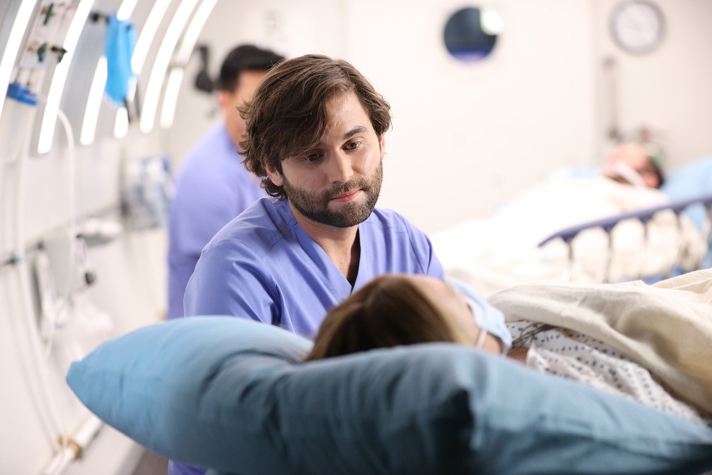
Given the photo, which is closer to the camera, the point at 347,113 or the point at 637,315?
the point at 637,315

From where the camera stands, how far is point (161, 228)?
12.8 ft

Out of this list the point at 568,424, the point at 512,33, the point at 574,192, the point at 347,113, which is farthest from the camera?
the point at 512,33

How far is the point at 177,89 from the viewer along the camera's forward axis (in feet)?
14.2

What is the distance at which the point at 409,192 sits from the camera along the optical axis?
5141mm

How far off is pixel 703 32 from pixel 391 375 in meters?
4.98

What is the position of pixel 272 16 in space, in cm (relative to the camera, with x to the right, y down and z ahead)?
(-56, -146, 510)

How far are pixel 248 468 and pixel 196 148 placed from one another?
6.20 ft

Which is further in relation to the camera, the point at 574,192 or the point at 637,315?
the point at 574,192

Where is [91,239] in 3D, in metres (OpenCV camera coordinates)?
(-1.02, 0.01, 2.96)

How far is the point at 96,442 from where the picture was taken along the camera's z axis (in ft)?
8.98

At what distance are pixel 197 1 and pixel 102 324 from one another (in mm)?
1653

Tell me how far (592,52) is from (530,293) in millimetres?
4201

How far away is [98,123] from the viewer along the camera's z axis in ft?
10.3

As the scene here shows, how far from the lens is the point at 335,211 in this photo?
1390mm

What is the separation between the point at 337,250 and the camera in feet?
4.92

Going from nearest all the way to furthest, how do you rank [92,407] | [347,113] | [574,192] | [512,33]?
[92,407] → [347,113] → [574,192] → [512,33]

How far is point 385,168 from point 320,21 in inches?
42.3

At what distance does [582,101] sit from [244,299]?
4.26 m

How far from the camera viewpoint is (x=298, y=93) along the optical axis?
134 cm

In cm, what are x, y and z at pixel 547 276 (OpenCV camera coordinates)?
(68, 14, 272)

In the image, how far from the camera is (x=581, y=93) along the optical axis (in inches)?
199

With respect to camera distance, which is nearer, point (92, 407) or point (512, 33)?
point (92, 407)
